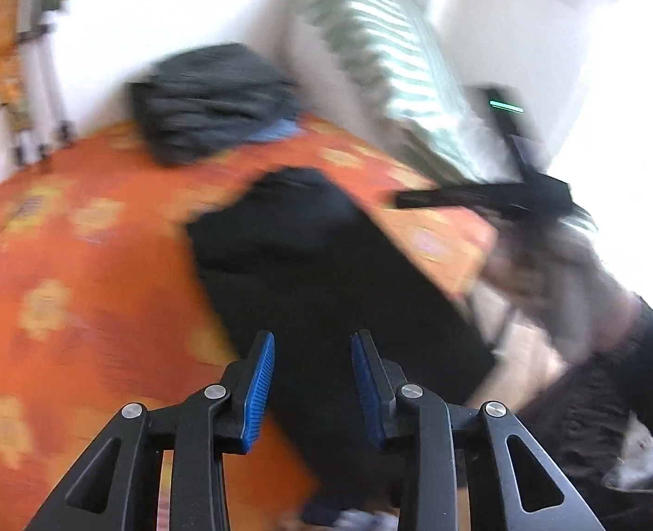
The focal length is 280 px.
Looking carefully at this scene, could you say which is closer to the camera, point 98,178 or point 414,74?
point 98,178

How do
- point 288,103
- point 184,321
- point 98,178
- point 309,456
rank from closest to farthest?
point 309,456
point 184,321
point 98,178
point 288,103

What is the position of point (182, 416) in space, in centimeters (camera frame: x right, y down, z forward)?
(-3.7, 4.0, 6.1)

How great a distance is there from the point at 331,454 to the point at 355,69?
2.140ft

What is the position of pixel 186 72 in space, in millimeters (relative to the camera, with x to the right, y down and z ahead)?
(-185, -262, 285)

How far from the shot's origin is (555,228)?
6.25 inches

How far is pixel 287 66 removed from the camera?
592 mm

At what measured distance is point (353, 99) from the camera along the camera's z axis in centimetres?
53.1

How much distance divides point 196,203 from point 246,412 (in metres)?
0.281

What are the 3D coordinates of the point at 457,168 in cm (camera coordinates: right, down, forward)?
(25.5, -18.6, 48.6)

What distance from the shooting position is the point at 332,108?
0.546 metres

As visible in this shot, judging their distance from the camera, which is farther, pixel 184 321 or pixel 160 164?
pixel 160 164

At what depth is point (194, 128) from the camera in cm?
30.8

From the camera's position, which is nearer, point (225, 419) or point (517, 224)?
point (225, 419)

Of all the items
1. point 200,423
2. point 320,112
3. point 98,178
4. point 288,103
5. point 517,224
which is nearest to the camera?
point 200,423

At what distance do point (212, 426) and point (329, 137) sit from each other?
509 millimetres

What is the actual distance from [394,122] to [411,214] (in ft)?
0.827

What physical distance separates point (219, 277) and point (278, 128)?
0.278 meters

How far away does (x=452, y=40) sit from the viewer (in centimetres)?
85.5

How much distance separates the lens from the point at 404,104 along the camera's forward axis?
496 mm

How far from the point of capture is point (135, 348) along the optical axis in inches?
7.00

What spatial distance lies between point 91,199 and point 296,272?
0.282m

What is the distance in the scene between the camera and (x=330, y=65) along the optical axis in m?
0.508
